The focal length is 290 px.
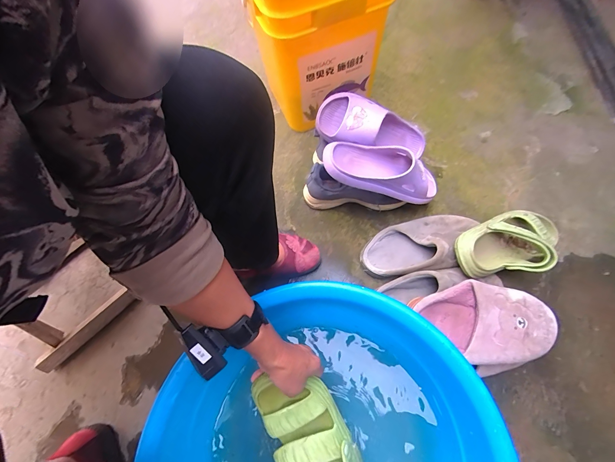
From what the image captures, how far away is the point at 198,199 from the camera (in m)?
0.274

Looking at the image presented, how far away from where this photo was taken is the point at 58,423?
53.2 cm

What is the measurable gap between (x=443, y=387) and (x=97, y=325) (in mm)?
658

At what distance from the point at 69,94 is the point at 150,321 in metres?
0.552

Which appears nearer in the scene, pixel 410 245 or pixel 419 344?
pixel 419 344

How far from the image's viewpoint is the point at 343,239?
646 millimetres

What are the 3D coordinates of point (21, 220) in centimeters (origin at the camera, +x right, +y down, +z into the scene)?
(-16.3, -0.6, 16.3)

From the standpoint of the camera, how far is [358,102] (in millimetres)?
568

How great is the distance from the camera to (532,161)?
2.241ft

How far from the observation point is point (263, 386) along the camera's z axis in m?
0.431

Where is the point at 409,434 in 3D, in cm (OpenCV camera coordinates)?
(17.0, 33.9, 47.5)

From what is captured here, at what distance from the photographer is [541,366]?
52.1cm

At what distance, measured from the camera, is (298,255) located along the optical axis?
0.603 metres

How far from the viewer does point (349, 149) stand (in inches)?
22.30

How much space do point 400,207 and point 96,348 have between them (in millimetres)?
718

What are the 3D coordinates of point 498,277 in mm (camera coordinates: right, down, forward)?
(369, 90, 550)

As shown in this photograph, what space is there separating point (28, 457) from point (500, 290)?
2.893 ft

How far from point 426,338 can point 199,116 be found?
0.390 metres

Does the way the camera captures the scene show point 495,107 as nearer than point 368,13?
No

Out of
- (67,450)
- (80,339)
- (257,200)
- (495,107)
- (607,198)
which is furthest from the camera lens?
(495,107)

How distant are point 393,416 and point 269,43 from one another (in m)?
0.726

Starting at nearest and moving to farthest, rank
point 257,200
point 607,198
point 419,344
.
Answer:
point 257,200 < point 419,344 < point 607,198

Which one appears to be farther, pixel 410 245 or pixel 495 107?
pixel 495 107
